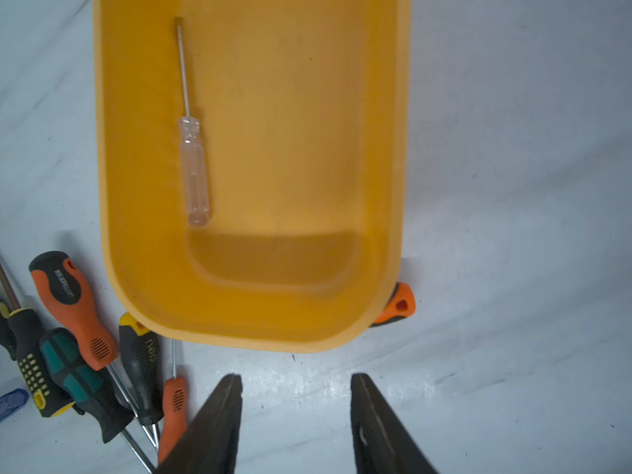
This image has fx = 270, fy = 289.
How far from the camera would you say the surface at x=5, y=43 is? 0.219 m
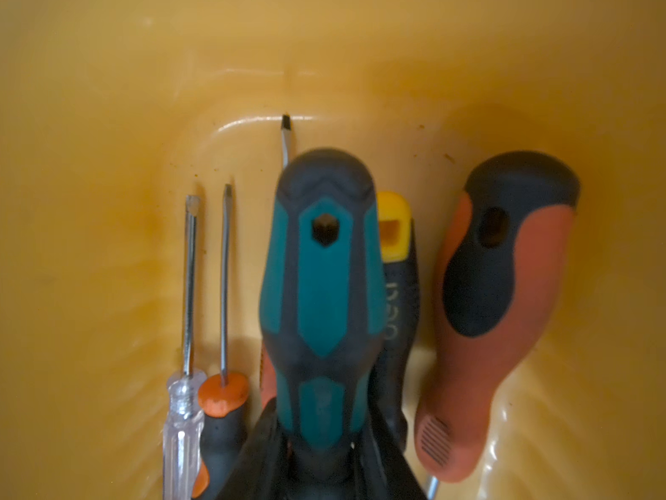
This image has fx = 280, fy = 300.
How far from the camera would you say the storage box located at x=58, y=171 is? 0.068 m
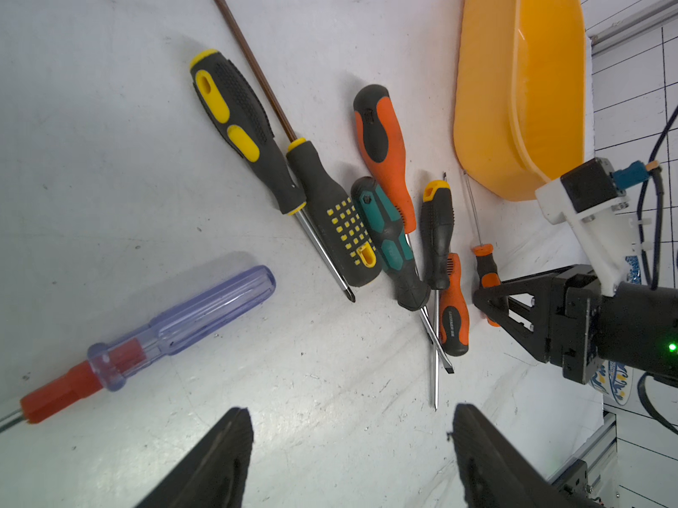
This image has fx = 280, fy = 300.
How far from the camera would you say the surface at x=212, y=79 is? 0.134 m
